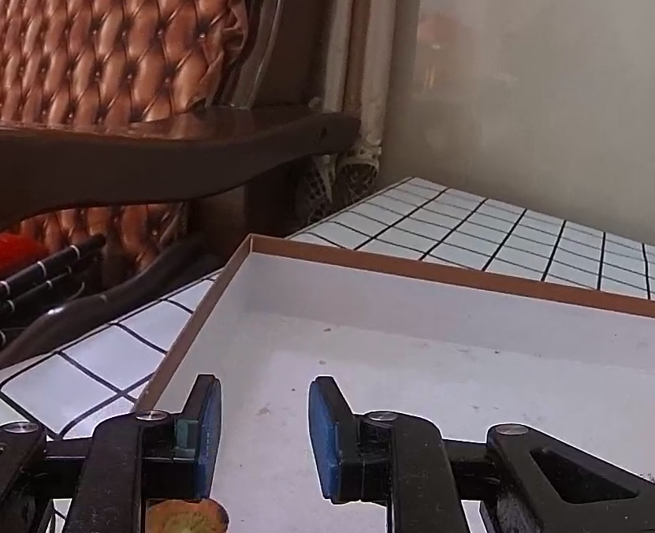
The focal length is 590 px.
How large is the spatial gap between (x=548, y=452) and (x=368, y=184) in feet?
2.11

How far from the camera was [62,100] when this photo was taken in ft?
2.09

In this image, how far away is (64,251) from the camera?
21.62 inches

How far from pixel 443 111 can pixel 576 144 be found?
0.17 m

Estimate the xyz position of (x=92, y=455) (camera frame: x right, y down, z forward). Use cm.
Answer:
(-3.6, 3.0, 8.3)

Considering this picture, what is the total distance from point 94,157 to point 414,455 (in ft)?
0.97

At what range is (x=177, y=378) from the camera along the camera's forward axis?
208 mm

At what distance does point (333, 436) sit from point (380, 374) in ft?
0.61

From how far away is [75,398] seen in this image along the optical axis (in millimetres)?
237

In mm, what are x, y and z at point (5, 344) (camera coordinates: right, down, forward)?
(-279, 70, 458)

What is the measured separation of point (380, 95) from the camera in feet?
2.25

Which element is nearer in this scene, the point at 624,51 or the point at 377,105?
the point at 624,51

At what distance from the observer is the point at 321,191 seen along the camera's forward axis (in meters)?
0.71

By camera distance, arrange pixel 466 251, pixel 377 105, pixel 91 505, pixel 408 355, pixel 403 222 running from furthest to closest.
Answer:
pixel 377 105
pixel 403 222
pixel 466 251
pixel 408 355
pixel 91 505

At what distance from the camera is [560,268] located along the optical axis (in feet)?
1.55

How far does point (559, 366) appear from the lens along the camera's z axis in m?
0.31

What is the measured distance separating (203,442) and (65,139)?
25.7cm

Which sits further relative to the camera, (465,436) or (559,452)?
(465,436)

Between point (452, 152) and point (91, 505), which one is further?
point (452, 152)

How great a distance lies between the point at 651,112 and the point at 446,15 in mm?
264

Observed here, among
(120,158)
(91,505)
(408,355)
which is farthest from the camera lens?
(120,158)

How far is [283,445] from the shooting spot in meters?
0.23

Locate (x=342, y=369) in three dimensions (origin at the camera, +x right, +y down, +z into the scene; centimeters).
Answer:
(0.8, 5.1, 28.9)
